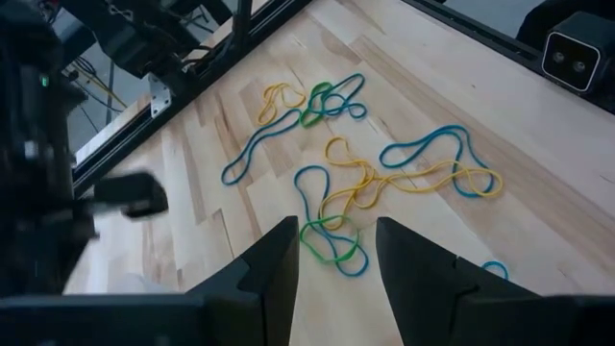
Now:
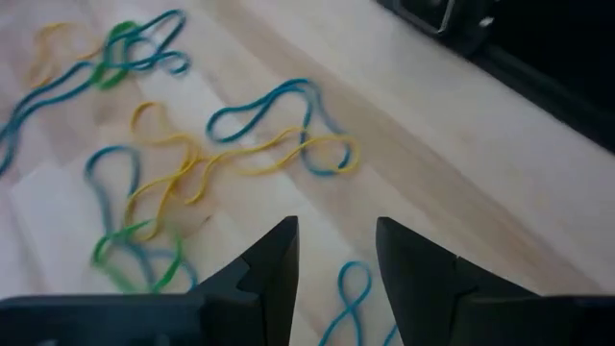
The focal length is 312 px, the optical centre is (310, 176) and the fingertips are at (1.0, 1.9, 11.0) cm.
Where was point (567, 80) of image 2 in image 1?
out of view
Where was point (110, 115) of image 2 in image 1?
[310, 145]
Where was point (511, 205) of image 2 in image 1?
out of view
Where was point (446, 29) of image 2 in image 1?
[591, 88]
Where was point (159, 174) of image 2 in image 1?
[344, 186]
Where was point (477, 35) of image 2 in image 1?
out of view
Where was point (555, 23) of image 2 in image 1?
out of view
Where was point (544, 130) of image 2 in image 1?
out of view
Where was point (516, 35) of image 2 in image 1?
out of view
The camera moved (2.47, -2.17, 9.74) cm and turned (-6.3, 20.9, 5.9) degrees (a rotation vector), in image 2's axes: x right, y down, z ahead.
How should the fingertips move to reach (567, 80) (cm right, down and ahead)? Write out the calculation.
In image 1: out of view, so can't triangulate
Estimated depth ~ 18.4 cm
Right of the camera ~ 15.4 cm
Down from the camera ~ -5.7 cm
Offset = (right, down, depth) - fingertips = (15.4, -5.7, 18.4) - (1.0, 1.9, 11.0) = (14.4, -7.6, 7.4) cm
If I closed now, would that point be between the fingertips? no
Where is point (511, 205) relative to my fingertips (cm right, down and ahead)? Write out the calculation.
In image 1: out of view, so can't triangulate
Estimated depth ~ 17.2 cm
Right of the camera = (x - centre x) * depth / focal length = (511 - 310) * 17.2 / 312 = 11.1 cm
Down from the camera = (y - centre y) * depth / focal length = (205 - 176) * 17.2 / 312 = 1.6 cm
Offset = (right, down, depth) - fingertips = (11.1, 1.6, 17.2) - (1.0, 1.9, 11.0) = (10.1, -0.3, 6.2) cm
If I closed now, would that point be between the fingertips? no
